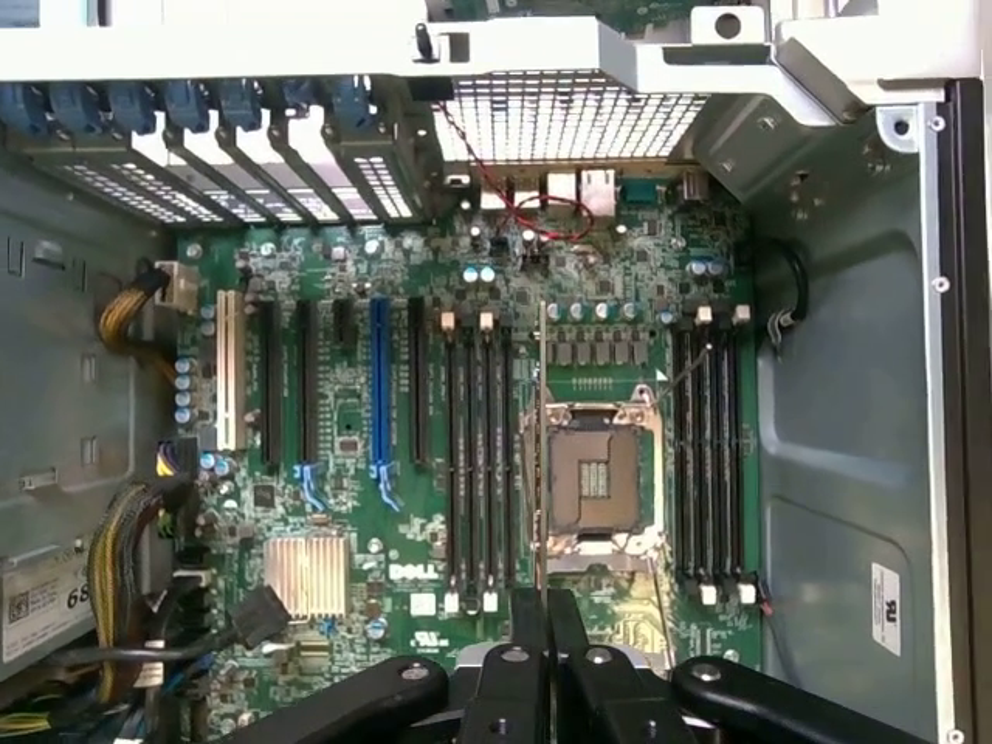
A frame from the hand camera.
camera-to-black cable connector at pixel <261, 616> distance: 284 mm.
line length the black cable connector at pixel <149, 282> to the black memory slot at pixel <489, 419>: 180 mm.
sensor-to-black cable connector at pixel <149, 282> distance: 283 mm.
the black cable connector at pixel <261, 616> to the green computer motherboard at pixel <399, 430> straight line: 114 mm.
